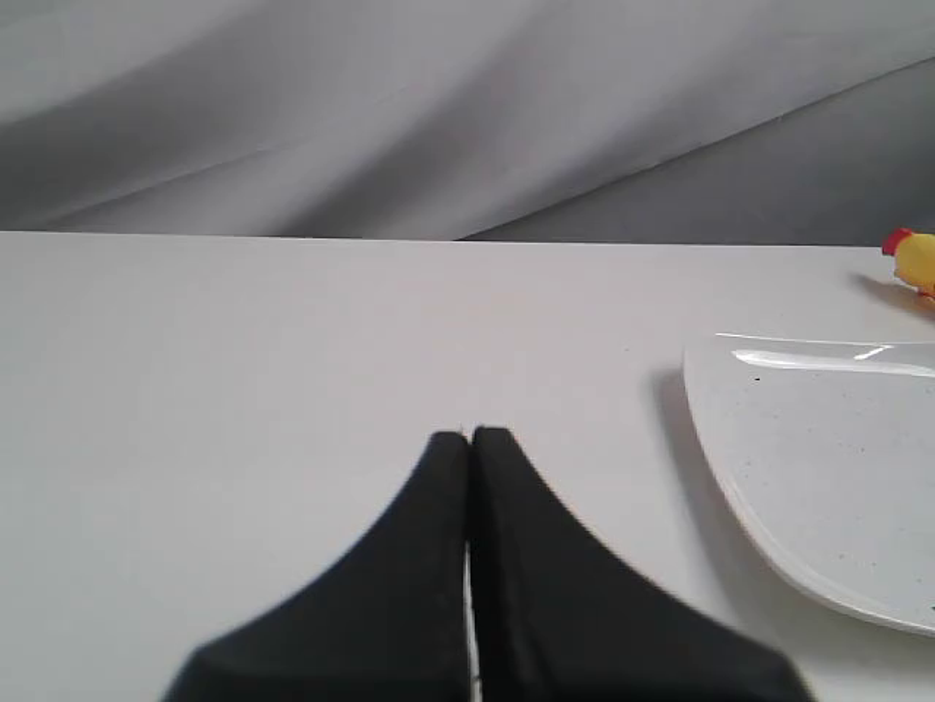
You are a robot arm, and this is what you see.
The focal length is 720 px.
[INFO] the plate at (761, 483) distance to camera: 364 mm.
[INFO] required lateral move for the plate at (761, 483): Right.
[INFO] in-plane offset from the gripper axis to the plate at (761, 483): Right: 148 mm; down: 133 mm.
